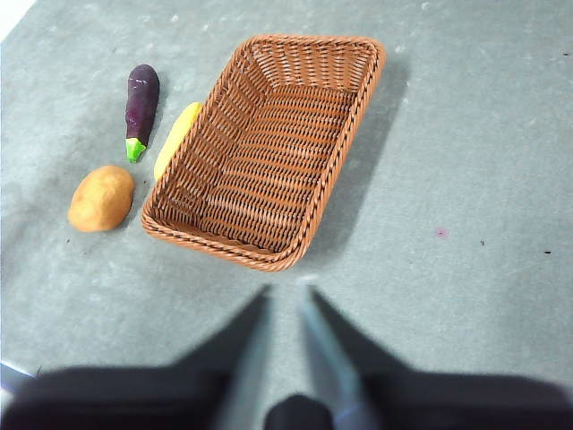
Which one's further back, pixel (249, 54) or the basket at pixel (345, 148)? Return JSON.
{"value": "pixel (249, 54)"}
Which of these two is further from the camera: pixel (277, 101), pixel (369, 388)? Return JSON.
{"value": "pixel (277, 101)"}
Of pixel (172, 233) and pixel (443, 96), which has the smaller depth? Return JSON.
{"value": "pixel (172, 233)"}
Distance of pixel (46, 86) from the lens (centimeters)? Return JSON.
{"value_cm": 71.0}
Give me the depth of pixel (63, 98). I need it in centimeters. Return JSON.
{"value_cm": 67.7}
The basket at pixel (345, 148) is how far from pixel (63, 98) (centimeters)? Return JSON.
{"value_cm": 53.3}
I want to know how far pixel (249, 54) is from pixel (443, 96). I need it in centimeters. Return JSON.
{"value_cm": 24.0}
